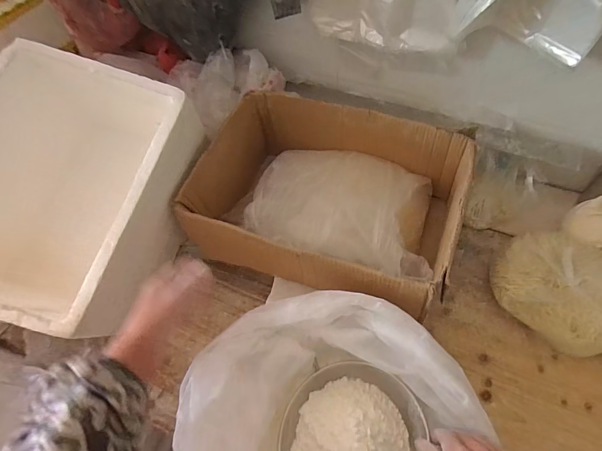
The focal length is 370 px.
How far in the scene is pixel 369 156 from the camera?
0.806 meters

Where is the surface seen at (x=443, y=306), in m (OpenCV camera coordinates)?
(0.298, 0.170, 0.751)

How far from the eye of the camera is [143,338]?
0.451 metres

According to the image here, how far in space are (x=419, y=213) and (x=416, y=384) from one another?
383mm

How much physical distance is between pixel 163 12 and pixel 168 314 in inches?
25.27

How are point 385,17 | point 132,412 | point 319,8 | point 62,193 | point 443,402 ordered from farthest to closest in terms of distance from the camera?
point 62,193 > point 319,8 > point 385,17 > point 443,402 > point 132,412

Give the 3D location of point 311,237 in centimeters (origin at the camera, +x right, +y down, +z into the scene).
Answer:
(2.2, 2.3, 71.6)

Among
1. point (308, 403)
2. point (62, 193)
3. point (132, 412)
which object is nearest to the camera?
point (132, 412)

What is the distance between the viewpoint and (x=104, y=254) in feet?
1.960

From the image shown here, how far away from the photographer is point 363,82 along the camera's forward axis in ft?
2.849

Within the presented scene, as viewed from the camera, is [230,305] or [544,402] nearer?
[544,402]

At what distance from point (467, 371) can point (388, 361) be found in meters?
0.261

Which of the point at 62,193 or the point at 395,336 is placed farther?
the point at 62,193

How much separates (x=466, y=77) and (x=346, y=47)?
262 mm

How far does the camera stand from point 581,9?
0.504 metres

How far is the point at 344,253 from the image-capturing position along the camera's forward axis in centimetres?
71.9

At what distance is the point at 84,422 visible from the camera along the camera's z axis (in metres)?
0.386

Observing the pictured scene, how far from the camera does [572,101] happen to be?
69.8 cm

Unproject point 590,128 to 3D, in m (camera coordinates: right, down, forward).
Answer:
(0.599, -0.200, 0.720)

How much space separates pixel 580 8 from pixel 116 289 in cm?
82.9

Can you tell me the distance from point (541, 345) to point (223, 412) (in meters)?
0.592

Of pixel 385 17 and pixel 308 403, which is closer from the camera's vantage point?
pixel 308 403

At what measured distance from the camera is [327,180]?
73.8 cm
